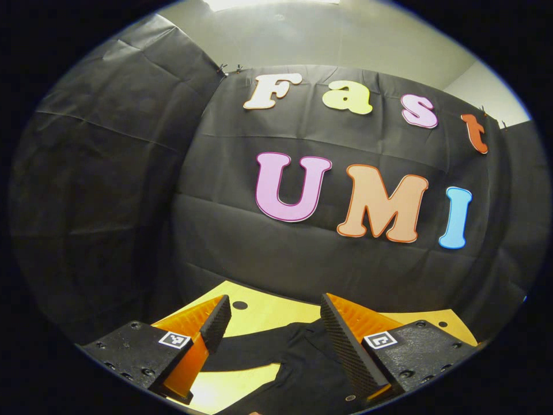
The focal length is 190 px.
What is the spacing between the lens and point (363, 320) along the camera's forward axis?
84mm

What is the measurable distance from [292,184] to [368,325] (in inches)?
25.57

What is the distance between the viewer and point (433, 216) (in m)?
0.500

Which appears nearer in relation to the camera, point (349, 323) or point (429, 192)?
point (349, 323)

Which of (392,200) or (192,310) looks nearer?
(192,310)

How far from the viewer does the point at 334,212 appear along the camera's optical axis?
636 mm

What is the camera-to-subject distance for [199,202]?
79.3 centimetres

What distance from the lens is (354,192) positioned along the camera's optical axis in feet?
2.009

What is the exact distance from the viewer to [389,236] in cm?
57.1

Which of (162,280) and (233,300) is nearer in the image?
(233,300)

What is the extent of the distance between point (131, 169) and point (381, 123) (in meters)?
1.011

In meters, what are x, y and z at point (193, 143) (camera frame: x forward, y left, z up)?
(0.866, 0.454, 0.395)

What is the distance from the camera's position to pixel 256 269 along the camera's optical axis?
70.9cm

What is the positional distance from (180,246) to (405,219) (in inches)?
39.72

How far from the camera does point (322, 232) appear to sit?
2.109 feet

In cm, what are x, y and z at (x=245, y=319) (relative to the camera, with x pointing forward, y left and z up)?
(44.5, 9.3, -37.7)

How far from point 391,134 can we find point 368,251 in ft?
1.727

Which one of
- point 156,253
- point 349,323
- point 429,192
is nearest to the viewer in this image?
point 349,323

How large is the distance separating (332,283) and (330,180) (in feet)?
1.480

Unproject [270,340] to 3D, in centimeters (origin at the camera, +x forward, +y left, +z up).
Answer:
(35.5, 1.7, -39.2)

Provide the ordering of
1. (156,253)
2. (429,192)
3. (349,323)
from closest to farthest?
(349,323), (429,192), (156,253)

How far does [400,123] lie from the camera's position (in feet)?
1.766

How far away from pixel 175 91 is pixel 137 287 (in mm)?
1071
